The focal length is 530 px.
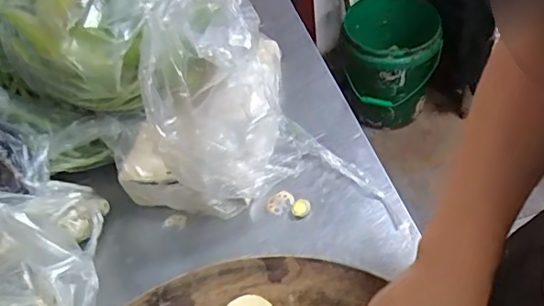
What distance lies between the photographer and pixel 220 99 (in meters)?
0.634

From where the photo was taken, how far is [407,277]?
1.186 ft

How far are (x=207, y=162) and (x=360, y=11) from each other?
3.636 ft

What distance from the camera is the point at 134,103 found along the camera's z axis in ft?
2.296

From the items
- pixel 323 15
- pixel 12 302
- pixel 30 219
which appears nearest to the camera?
pixel 12 302

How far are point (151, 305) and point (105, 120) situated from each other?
0.282m

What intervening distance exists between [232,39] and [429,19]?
1134mm

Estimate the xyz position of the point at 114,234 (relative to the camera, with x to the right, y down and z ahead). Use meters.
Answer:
(-0.205, 0.107, 0.705)

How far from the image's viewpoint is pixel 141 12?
24.97 inches

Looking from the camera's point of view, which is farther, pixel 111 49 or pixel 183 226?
pixel 183 226

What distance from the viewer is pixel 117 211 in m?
0.713

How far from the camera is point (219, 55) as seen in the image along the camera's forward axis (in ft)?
1.832

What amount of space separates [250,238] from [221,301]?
13.4 cm

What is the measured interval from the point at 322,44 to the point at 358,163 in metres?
1.175

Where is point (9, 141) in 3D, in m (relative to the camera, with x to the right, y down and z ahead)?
(-0.326, -0.014, 0.688)

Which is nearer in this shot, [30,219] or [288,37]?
[30,219]

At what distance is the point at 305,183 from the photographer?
0.690m

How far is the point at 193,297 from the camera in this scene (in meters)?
0.529

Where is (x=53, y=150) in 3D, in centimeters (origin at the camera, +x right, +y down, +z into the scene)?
(-28.0, -0.4, 70.5)

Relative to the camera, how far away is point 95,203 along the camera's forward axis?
2.231ft

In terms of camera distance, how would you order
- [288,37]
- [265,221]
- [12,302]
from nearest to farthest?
[12,302], [265,221], [288,37]

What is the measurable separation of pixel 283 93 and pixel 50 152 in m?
0.321

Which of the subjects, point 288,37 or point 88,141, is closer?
point 88,141
